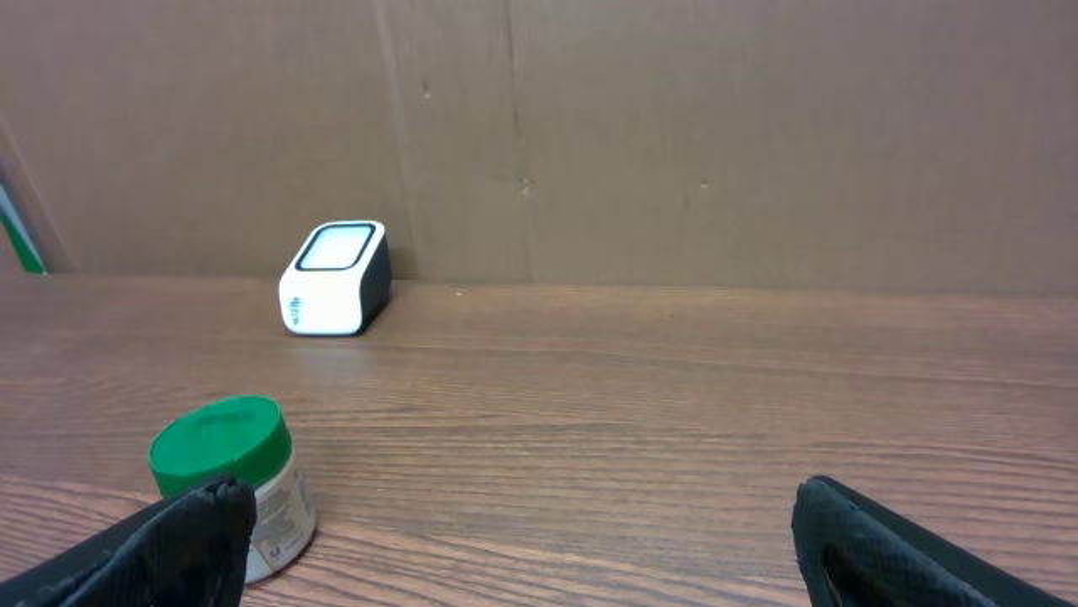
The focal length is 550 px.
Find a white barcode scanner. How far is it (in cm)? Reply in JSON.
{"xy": [339, 275], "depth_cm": 55.2}
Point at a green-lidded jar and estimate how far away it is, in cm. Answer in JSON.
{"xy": [229, 439], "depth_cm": 28.5}
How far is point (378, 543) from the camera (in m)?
0.322
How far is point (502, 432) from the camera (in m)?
0.406
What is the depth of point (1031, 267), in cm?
52.3
